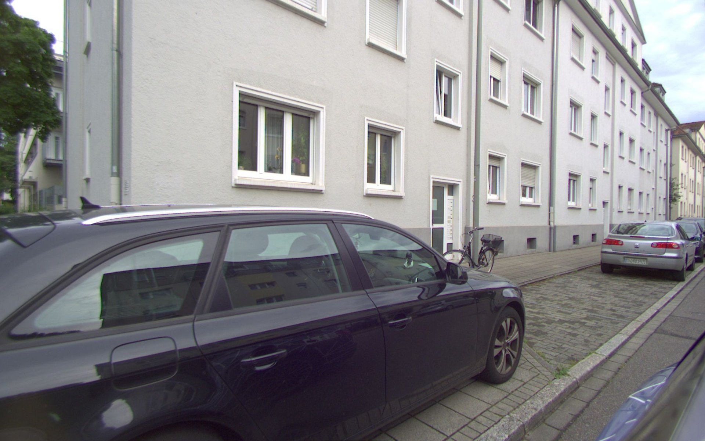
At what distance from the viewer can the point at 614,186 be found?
67.1 ft

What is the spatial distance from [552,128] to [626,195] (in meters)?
11.7

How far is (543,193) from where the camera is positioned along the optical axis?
46.0 feet

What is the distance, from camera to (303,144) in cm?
715

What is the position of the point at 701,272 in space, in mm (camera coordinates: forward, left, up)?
(10015, -9707, -1487)

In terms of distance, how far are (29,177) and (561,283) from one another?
3701cm

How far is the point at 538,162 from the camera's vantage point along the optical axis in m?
13.7

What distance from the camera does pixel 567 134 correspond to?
49.7 ft

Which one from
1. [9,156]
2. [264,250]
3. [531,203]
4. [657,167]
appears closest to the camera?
[264,250]

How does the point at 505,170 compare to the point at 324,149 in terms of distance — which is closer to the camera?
the point at 324,149

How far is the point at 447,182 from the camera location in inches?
409

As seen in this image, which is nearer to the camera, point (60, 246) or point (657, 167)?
point (60, 246)

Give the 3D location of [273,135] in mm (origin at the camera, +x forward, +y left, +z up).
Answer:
(6955, 1425, 1484)

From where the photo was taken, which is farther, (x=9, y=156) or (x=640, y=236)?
(x=9, y=156)

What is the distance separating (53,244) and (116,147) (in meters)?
4.79

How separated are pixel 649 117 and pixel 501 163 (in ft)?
76.0

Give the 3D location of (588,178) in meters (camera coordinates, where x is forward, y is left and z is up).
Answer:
(17.02, -11.23, 1.68)

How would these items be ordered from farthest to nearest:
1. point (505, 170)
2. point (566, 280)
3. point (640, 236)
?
point (505, 170), point (640, 236), point (566, 280)

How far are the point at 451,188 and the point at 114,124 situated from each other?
8.41 m

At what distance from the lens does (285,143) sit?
6.72 meters

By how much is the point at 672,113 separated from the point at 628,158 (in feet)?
49.6

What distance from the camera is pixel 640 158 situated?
24385mm

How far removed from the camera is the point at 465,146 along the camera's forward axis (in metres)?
10.6
